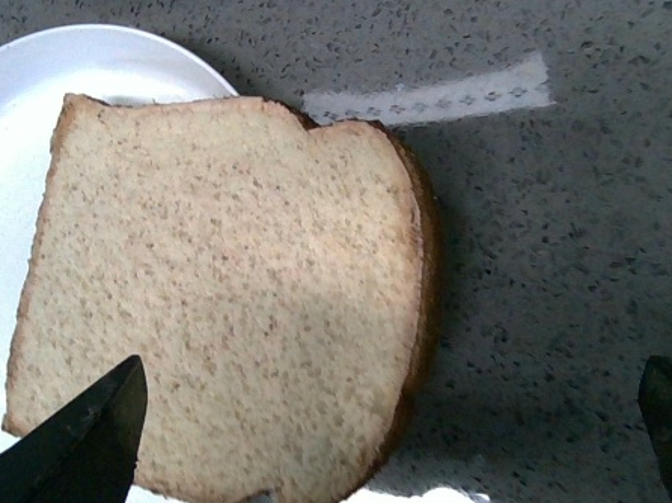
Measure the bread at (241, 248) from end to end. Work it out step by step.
Real size ~ 9.9 cm
Edges: (191, 502), (271, 101)
Apparent size = sqrt((271 - 191)**2 + (502 - 101)**2) = 409 px
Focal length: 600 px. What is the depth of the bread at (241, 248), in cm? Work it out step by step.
Distance = focal length * real size / apparent size = 600 * 9.9 / 409 = 14.5 cm
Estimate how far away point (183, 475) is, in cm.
14.7
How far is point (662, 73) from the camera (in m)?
0.156
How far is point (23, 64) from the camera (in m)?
0.210
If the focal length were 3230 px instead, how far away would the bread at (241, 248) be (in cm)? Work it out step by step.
Distance = focal length * real size / apparent size = 3230 * 9.9 / 409 = 78.2 cm
